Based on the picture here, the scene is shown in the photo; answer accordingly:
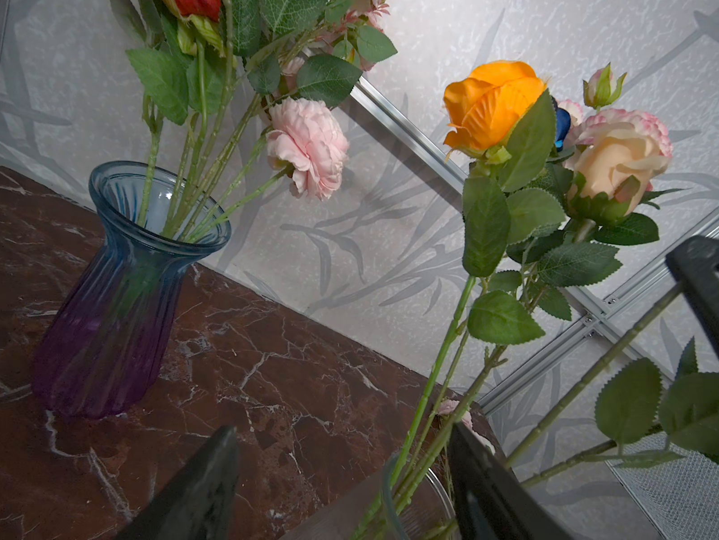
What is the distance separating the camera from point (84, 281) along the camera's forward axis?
235 mm

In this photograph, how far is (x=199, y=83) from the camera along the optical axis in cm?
21.2

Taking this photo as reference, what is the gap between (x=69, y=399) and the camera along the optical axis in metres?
0.257

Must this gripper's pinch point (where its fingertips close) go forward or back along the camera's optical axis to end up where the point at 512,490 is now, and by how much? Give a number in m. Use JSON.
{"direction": "back", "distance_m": 0.026}

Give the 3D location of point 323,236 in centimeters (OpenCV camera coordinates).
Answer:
(-7.4, -6.2, 60.1)

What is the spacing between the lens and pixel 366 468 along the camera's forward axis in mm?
464

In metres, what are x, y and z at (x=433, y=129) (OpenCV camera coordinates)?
(0.127, -0.228, 0.534)

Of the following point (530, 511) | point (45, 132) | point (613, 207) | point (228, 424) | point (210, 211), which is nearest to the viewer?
point (530, 511)

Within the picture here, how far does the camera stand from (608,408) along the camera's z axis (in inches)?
8.25

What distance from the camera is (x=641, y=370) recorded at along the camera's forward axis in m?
0.202

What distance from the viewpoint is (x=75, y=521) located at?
0.764ft

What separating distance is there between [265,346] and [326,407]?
0.137 metres

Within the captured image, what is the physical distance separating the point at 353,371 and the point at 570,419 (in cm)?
55.5

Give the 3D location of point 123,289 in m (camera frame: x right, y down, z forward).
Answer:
(-0.189, 0.014, 0.230)

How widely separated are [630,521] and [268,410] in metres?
0.720

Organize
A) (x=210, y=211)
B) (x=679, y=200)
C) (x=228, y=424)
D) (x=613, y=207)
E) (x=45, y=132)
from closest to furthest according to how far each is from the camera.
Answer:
(x=613, y=207)
(x=210, y=211)
(x=228, y=424)
(x=45, y=132)
(x=679, y=200)

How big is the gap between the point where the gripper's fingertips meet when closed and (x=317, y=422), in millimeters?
410

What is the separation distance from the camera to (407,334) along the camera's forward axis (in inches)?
29.89

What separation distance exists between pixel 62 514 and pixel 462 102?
44.0 cm

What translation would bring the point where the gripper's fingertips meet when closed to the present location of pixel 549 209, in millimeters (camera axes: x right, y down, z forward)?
(111, -82, 80)

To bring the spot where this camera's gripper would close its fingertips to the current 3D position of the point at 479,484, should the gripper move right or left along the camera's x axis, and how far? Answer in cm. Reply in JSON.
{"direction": "right", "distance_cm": 3.5}

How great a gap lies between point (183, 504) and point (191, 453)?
0.328 metres

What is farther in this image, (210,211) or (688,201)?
(688,201)

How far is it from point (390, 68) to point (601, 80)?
282 millimetres

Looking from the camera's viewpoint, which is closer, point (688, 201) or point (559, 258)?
point (559, 258)

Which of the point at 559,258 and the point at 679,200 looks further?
the point at 679,200

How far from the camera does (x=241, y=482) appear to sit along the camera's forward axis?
1.099ft
